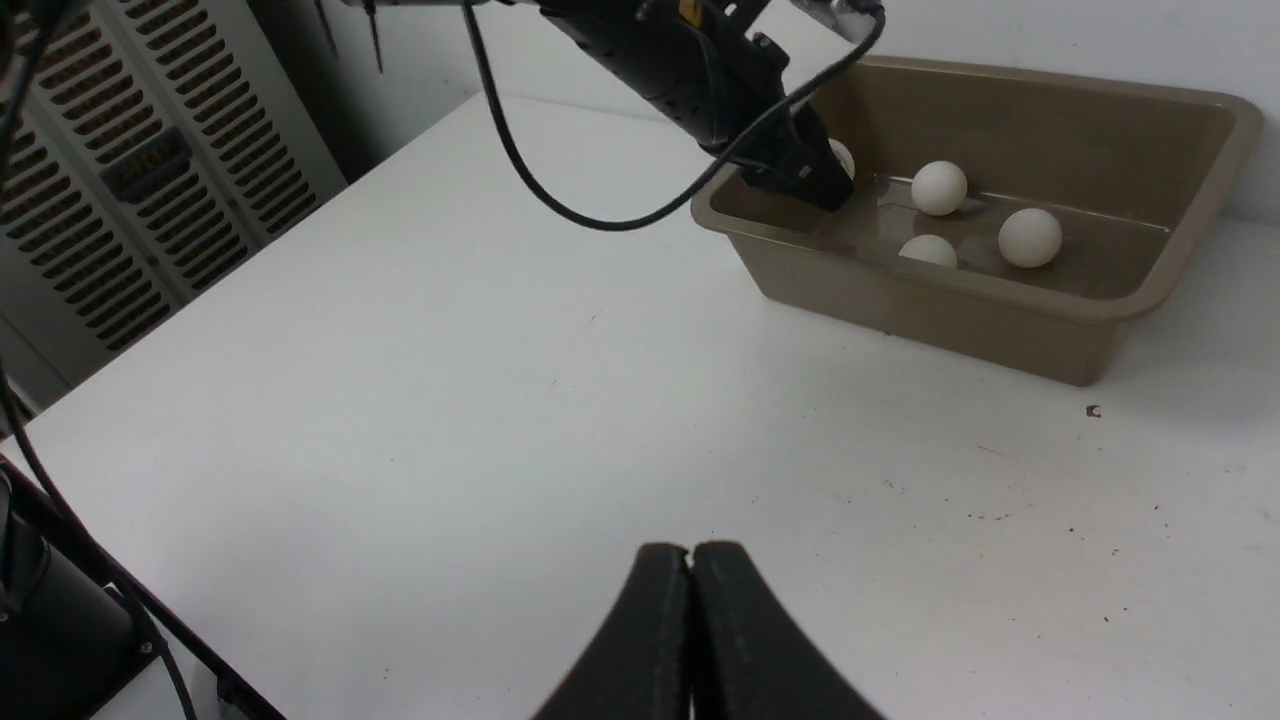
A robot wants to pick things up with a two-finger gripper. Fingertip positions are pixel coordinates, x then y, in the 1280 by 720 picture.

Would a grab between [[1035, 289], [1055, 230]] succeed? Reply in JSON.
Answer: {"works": true}

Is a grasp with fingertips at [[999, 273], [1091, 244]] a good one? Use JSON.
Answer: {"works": false, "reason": "blocked"}

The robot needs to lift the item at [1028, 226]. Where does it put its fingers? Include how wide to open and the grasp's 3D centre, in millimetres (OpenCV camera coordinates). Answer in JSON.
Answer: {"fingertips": [[969, 252], [1093, 255]], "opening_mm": 79, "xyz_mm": [256, -85, 630]}

